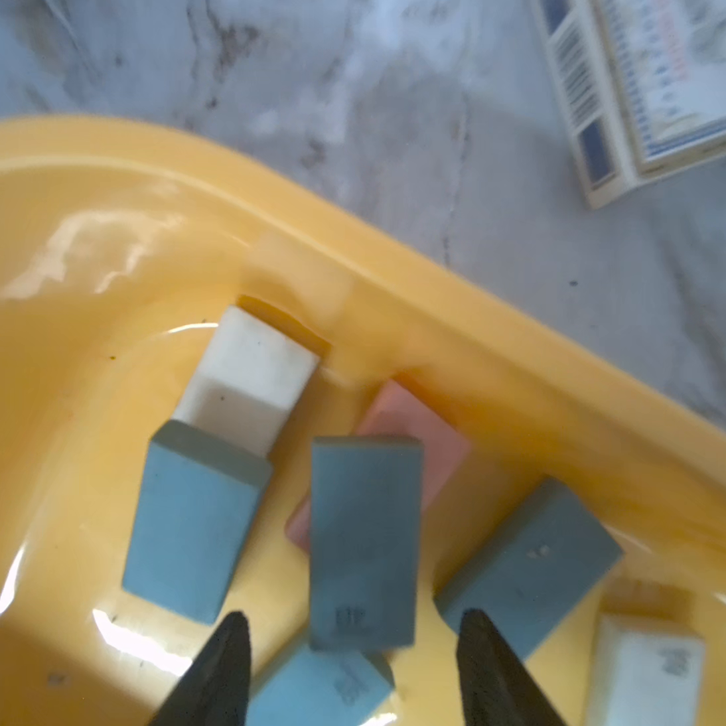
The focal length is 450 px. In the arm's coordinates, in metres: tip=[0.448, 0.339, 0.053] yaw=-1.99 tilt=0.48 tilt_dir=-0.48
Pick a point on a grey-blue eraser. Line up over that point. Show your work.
Grey-blue eraser: pixel (362, 544)
Where the gripper would land: (359, 627)
Error right in the picture ≈ 0.001 m
Error up in the picture ≈ 0.018 m
Picture right, in the arm's axes = (cos(yaw), sin(yaw)) = (cos(-1.99), sin(-1.99)) = (-0.407, -0.913)
Picture up, in the arm's axes = (-sin(yaw), cos(yaw)) = (0.913, -0.407)
Move = error right · picture right + error up · picture up = 0.001 · (-0.407, -0.913) + 0.018 · (0.913, -0.407) = (0.016, -0.008) m
New position = tip + move = (0.448, 0.339) + (0.016, -0.008) = (0.464, 0.331) m
Distance to move = √(0.016² + (-0.008)²) = 0.018 m
Lined up already (within 0.02 m)? 0.018 < 0.02, so yes
